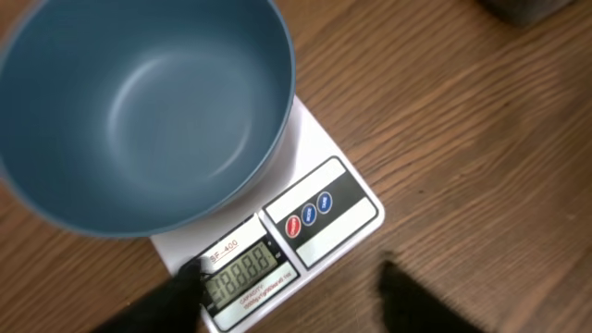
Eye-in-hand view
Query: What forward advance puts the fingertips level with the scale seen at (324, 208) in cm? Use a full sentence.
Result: Projected onto the approach axis, the distance from the fingertips to the scale seen at (324, 208) comes to 11.3 centimetres.
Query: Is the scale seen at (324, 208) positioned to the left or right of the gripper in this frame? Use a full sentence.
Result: The side of the gripper that the scale seen at (324, 208) is on is the right.
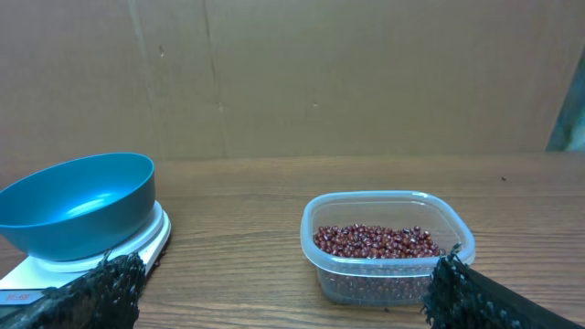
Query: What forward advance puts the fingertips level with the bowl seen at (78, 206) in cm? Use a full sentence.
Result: Projected onto the approach axis, the distance from the fingertips to the bowl seen at (78, 206) comes to 26.5 centimetres.
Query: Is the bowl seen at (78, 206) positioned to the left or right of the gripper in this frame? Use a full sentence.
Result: The side of the gripper that the bowl seen at (78, 206) is on is the left.
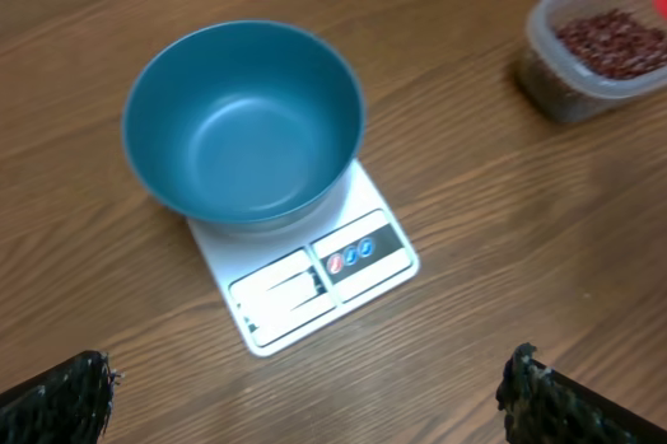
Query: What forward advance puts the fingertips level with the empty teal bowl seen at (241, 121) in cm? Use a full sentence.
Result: Projected onto the approach axis, the distance from the fingertips to the empty teal bowl seen at (241, 121) comes to 28.6 centimetres.
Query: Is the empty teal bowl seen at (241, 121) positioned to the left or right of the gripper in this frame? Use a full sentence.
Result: The side of the gripper that the empty teal bowl seen at (241, 121) is on is the left.
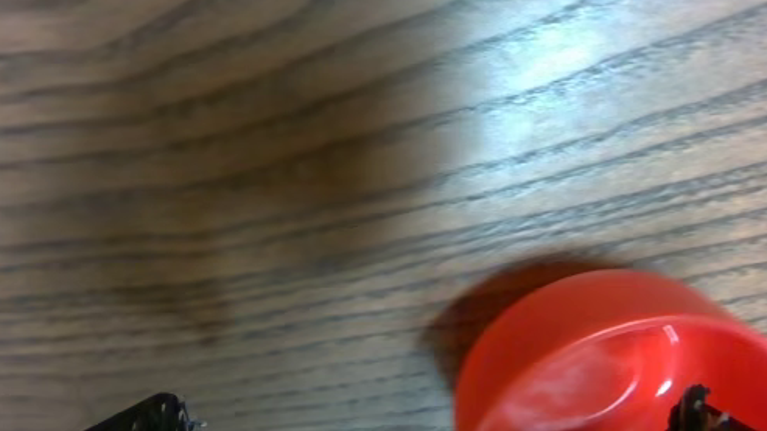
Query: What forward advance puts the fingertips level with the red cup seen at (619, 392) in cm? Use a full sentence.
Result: Projected onto the approach axis, the distance from the fingertips to the red cup seen at (619, 392) comes to 2.0 centimetres.
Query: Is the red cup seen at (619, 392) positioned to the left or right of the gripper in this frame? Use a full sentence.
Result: The side of the gripper that the red cup seen at (619, 392) is on is the right.
